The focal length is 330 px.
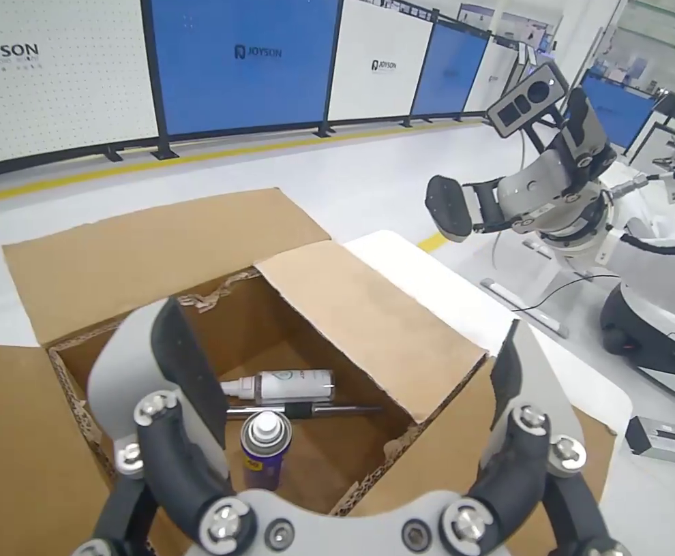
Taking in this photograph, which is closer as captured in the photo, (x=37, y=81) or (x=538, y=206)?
(x=538, y=206)

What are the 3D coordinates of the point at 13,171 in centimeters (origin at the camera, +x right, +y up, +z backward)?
(-181.8, 60.1, -181.7)

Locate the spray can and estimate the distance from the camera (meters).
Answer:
[266, 448], 0.264 meters

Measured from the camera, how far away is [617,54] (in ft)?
18.671

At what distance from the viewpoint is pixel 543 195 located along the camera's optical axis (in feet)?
0.851

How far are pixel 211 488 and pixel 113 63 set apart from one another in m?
2.464

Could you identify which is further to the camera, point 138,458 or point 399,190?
point 399,190

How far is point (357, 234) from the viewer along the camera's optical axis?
2046mm

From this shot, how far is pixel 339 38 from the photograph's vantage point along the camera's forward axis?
9.108ft

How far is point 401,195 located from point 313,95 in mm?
1216

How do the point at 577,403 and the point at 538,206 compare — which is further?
the point at 577,403

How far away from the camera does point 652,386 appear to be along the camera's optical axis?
4.377 ft

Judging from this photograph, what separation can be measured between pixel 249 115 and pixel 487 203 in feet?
8.915

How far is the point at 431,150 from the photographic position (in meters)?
3.541

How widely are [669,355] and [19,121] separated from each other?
3.308 metres

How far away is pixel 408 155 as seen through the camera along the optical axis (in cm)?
330.8

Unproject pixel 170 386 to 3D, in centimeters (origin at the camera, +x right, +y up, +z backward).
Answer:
(-4.4, -2.8, -8.3)

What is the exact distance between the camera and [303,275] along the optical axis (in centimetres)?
36.0
